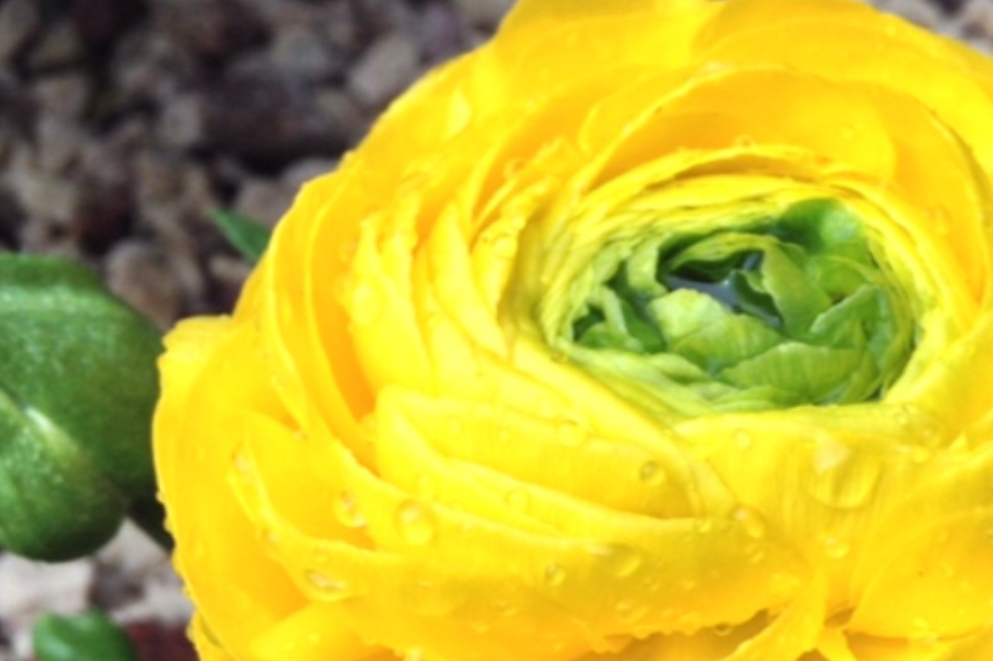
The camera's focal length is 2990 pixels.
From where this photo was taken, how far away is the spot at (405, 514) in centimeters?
20.6
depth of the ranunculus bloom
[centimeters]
20.6
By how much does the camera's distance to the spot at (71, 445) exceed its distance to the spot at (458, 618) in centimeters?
4.7
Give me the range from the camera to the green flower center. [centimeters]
22.5
